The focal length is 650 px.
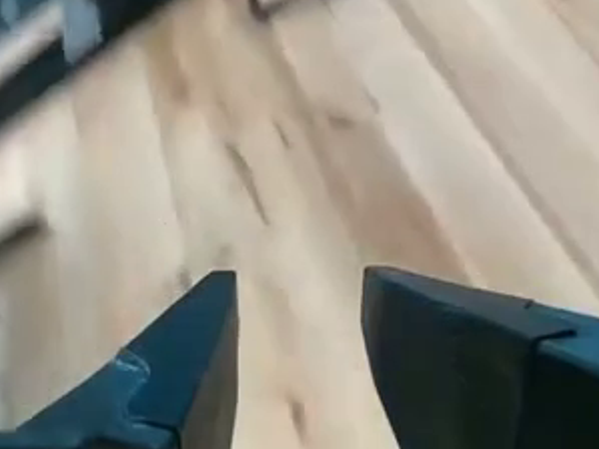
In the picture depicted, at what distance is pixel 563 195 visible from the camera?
37.4cm

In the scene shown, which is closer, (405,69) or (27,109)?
(405,69)

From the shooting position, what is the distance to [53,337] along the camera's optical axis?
522 mm

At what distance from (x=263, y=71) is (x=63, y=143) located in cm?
24.5

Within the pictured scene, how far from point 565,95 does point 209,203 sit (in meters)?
0.263

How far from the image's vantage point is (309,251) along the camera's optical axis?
440 mm

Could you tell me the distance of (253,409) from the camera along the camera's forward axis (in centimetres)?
40.3

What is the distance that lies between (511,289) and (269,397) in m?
0.156

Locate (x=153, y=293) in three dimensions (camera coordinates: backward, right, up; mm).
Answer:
(-491, -113, -52)

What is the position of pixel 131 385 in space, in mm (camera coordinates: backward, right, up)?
(-66, -17, -16)

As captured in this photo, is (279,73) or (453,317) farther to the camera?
(279,73)

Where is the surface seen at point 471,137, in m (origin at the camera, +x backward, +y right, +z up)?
(-0.421, 0.108, 0.056)

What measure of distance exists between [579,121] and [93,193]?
40.9cm

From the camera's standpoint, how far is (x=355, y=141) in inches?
18.37

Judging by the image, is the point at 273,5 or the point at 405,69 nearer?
the point at 405,69

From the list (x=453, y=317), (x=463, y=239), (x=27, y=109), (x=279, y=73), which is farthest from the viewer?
(x=27, y=109)

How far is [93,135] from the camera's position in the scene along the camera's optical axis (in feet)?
2.091

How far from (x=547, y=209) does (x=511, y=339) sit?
329mm

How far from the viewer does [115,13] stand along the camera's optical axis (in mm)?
682

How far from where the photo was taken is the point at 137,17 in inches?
27.20

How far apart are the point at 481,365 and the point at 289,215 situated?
39.4cm

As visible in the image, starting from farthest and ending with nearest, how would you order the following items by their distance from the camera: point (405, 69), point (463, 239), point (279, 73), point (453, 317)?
point (279, 73)
point (405, 69)
point (463, 239)
point (453, 317)

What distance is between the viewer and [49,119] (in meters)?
0.697
